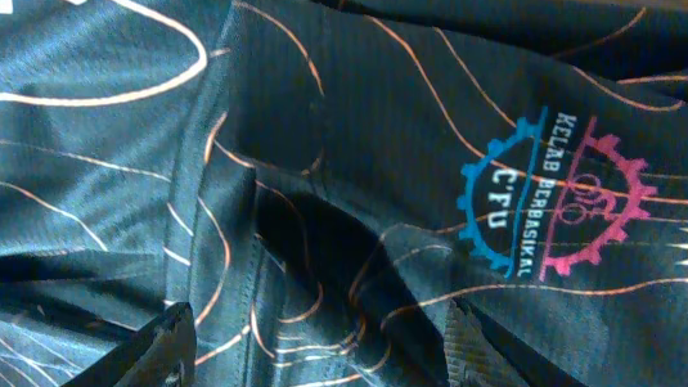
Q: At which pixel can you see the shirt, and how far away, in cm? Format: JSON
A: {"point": [334, 145], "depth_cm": 11}
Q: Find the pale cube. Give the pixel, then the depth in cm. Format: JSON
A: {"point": null, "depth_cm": null}
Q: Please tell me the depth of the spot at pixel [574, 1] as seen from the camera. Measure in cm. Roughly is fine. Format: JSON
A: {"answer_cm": 10}
